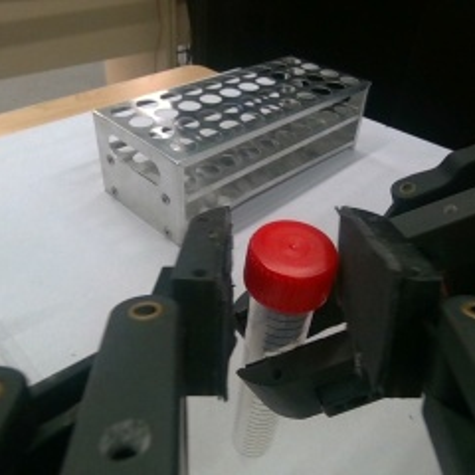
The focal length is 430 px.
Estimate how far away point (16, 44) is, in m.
1.43
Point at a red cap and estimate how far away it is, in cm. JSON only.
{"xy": [291, 254], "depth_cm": 9.9}
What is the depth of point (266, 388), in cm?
11.1
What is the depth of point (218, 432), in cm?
21.8
